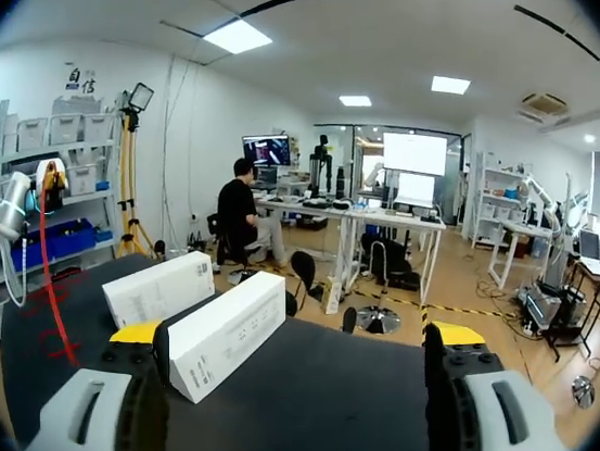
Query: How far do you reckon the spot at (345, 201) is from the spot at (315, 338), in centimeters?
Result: Somewhere around 161.5 cm.
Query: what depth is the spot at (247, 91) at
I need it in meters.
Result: About 3.453 m from the camera.
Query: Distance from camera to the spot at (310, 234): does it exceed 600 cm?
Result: No.
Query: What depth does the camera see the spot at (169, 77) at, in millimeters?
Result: Close to 2072 mm.
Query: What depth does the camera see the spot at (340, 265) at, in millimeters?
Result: The depth is 1955 mm.
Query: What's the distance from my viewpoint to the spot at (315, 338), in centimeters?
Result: The camera is 42.2 cm from the spot at (315, 338).
